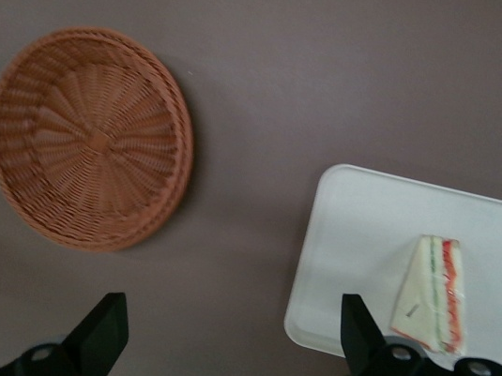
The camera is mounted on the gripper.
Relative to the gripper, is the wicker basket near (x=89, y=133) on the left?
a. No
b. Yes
b.
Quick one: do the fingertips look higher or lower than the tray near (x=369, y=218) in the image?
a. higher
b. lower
b.
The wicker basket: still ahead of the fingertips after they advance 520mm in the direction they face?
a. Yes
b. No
b.
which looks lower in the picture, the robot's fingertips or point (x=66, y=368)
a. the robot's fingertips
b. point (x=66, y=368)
b.
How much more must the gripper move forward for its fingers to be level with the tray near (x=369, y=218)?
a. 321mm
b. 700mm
a.
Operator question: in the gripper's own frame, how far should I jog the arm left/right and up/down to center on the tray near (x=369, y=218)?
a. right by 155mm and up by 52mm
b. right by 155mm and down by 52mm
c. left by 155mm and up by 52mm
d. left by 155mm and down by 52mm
b.
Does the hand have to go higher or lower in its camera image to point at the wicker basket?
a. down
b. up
b.
